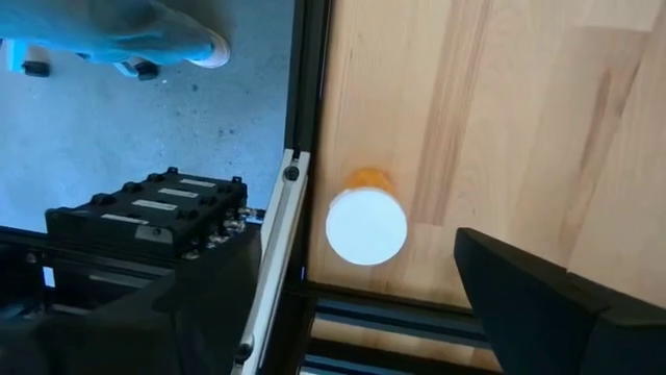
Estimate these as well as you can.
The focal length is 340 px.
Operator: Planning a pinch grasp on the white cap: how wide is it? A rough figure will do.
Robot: 43 millimetres
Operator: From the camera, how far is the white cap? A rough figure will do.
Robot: 184 millimetres
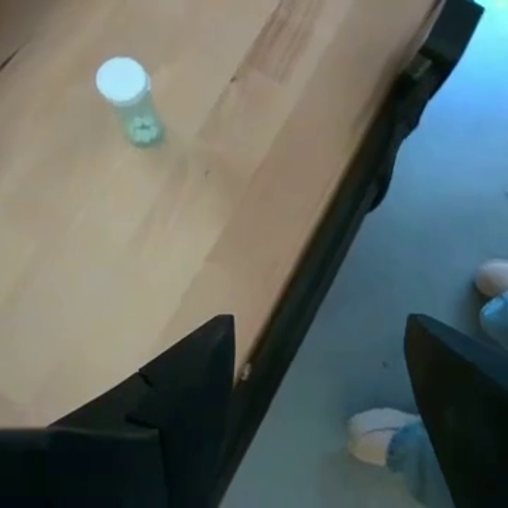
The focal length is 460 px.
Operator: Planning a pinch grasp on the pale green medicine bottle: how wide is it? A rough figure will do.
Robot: 23 millimetres
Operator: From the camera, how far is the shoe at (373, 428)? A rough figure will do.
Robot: 986 millimetres
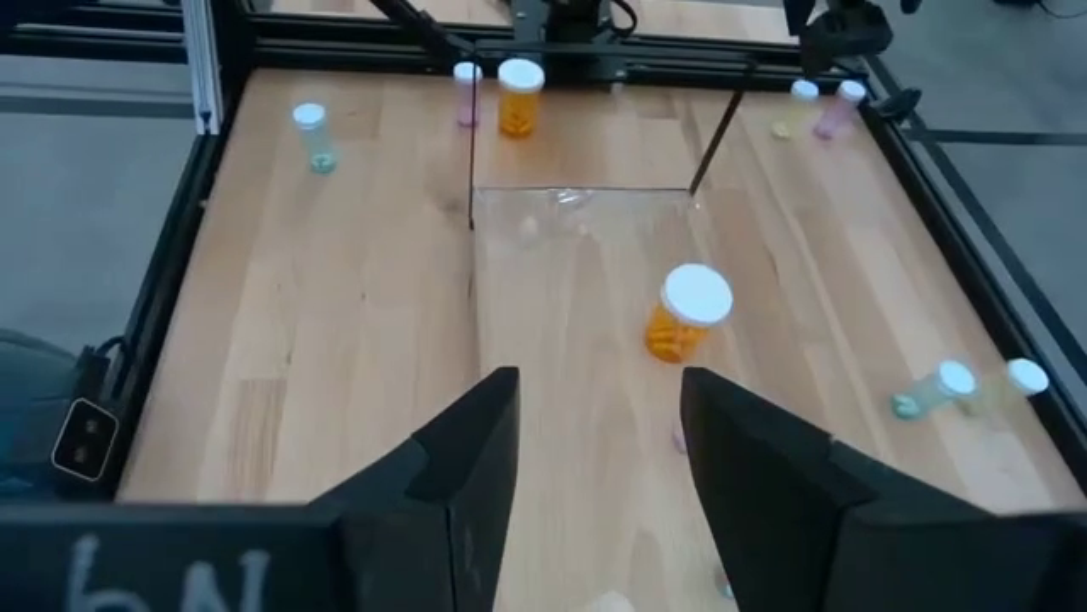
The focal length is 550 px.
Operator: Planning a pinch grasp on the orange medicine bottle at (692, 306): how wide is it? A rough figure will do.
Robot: 37 millimetres
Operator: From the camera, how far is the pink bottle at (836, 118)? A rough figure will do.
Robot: 621 millimetres
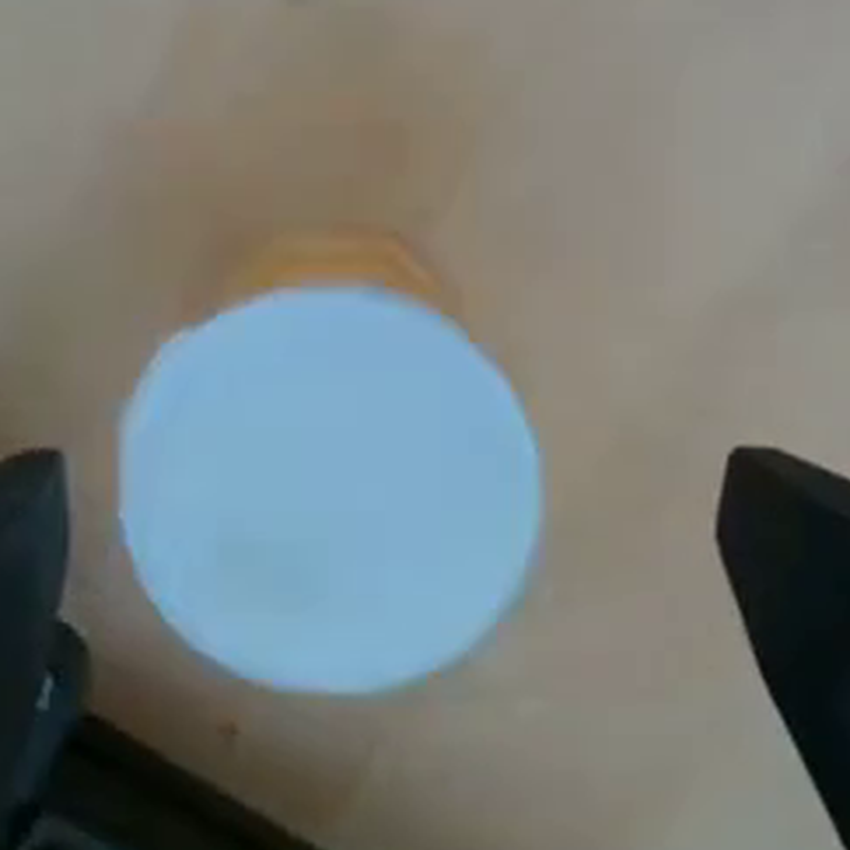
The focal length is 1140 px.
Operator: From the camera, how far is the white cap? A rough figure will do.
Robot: 117 millimetres
